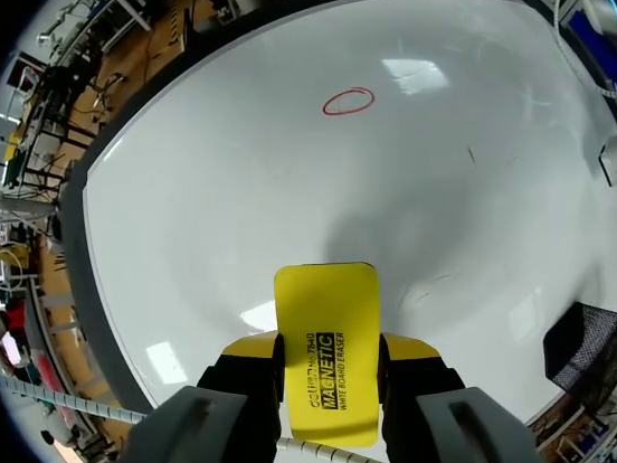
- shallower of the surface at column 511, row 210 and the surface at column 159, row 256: the surface at column 511, row 210
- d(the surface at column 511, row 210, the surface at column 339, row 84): 183 mm
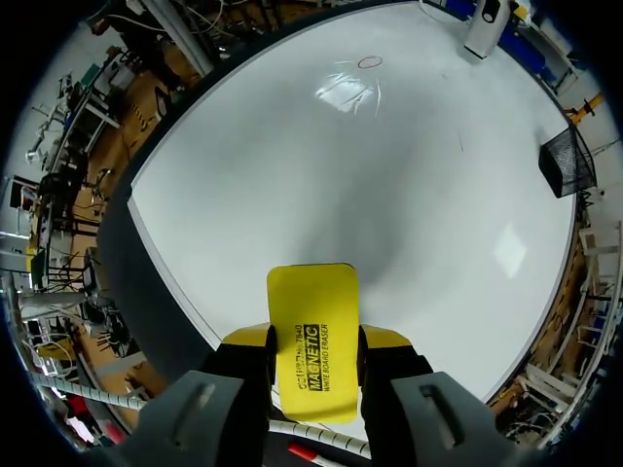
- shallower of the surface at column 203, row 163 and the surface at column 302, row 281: the surface at column 302, row 281
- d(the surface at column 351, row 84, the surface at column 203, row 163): 196 mm
